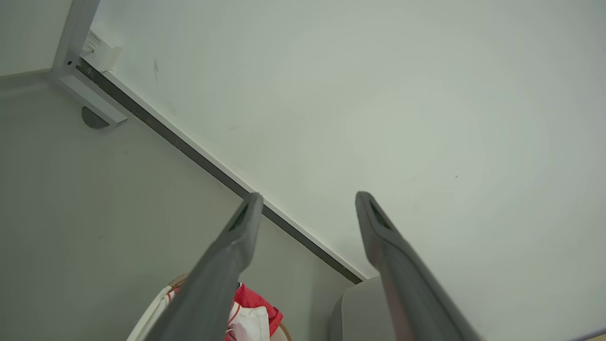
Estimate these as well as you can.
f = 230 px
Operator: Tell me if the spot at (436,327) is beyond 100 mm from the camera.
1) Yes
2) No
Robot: 2
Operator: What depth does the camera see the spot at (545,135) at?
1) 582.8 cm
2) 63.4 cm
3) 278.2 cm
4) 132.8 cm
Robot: 2
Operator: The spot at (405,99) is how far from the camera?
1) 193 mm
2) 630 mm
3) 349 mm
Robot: 2
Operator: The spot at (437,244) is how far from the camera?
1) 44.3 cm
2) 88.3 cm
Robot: 2
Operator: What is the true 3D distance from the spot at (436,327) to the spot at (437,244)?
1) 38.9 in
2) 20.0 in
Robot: 1
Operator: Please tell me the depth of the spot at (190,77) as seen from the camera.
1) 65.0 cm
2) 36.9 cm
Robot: 1
